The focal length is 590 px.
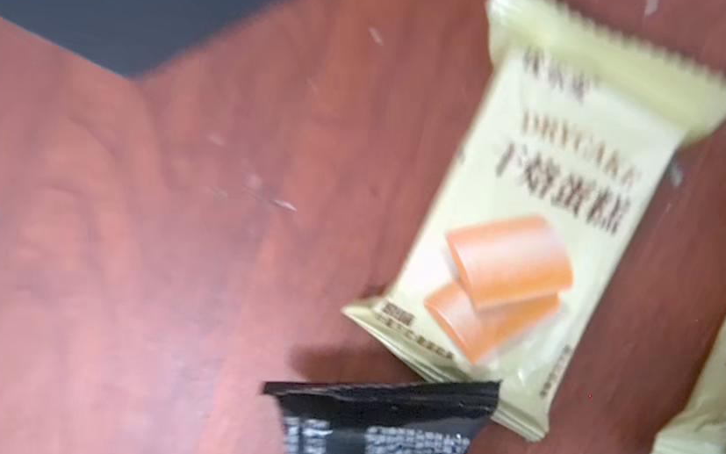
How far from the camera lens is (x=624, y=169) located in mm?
128

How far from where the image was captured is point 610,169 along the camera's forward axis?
12.9 centimetres

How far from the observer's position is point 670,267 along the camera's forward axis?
0.464ft

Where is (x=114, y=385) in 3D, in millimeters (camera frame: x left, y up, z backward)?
(68, -41, -159)

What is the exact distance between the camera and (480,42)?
152 mm

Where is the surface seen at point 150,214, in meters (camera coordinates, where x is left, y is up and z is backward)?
(0.056, 0.002, -0.160)

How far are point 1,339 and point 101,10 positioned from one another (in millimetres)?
92

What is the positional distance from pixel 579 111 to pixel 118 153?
4.57 inches

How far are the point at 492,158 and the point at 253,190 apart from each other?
0.062 m

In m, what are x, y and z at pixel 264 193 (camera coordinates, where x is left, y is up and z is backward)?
(0.025, 0.007, -0.157)

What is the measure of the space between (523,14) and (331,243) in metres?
0.066

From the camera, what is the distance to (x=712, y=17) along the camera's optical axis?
0.476ft

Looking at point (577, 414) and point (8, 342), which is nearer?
point (577, 414)

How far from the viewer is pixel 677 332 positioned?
14.0 centimetres

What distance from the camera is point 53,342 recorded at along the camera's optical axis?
16.2 cm

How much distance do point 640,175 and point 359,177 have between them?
0.215 feet

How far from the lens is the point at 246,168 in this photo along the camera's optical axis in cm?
15.8

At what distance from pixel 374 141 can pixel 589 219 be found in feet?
0.182

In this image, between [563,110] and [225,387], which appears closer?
[563,110]

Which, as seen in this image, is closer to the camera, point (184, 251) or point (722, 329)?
point (722, 329)

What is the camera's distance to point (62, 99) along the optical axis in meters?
0.165
